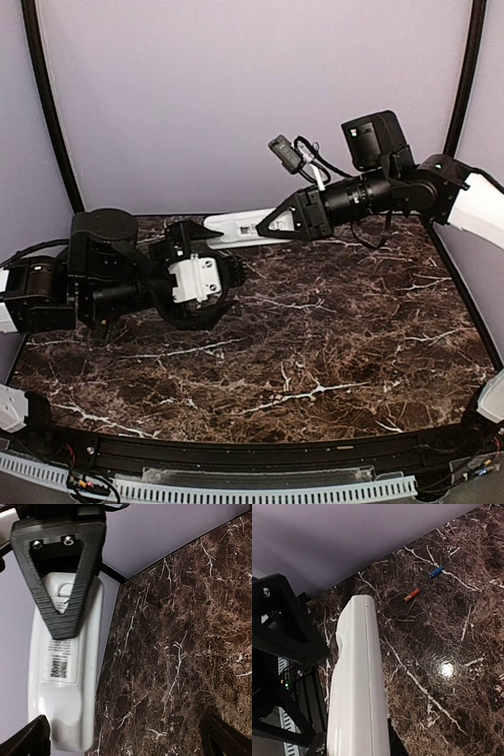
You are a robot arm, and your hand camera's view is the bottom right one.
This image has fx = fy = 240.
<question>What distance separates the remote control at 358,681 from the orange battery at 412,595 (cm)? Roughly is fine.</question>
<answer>50</answer>
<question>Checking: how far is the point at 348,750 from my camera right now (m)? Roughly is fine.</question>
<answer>0.07</answer>
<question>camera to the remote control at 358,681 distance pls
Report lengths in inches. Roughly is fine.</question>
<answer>4</answer>
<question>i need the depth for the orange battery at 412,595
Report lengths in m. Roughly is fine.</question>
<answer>0.57</answer>
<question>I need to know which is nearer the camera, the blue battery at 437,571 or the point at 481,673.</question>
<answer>point at 481,673</answer>
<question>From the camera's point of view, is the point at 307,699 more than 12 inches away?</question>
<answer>Yes.</answer>
